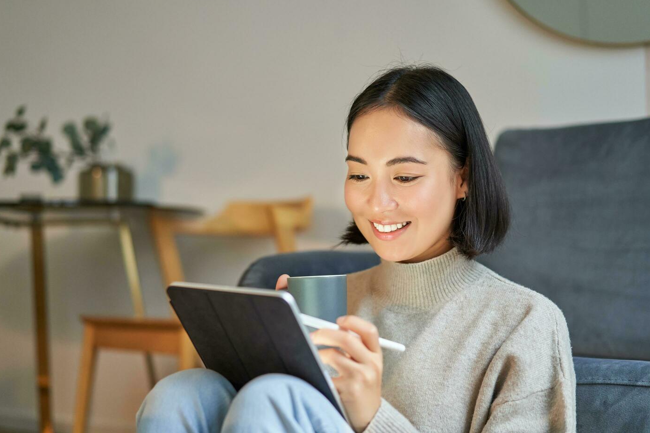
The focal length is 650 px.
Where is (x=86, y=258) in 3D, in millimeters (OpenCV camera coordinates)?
(-894, 158, 2437)

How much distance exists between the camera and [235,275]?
217cm

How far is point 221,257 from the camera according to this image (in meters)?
2.20

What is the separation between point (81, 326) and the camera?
7.99ft

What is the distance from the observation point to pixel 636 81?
1.60 metres

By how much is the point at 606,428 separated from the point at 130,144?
190 cm

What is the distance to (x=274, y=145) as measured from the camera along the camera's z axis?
2096mm

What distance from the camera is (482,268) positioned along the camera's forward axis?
98cm

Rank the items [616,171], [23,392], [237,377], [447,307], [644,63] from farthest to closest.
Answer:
[23,392] > [644,63] > [616,171] > [447,307] > [237,377]

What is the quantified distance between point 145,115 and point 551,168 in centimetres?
150

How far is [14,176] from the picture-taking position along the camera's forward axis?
255 cm

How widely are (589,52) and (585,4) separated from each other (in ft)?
0.38

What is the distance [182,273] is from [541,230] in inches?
53.0

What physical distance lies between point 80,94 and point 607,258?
197 cm

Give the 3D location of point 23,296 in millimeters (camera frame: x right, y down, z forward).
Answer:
(-1186, 316, 2554)

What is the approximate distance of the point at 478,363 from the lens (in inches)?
34.2

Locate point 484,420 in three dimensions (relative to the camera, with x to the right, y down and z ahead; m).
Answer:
(0.20, 0.26, 0.82)

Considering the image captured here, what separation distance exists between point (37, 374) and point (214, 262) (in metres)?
0.76

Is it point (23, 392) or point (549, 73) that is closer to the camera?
point (549, 73)

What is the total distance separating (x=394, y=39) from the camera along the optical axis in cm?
189

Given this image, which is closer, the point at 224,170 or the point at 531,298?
the point at 531,298

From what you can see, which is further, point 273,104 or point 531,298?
point 273,104

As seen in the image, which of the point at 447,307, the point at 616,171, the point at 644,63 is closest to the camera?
the point at 447,307
